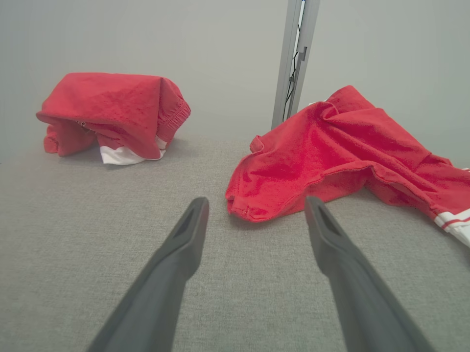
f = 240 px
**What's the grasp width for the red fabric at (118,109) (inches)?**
3.6 inches

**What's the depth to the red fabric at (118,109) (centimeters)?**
27.0 centimeters

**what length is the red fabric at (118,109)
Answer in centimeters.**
16.7 centimeters

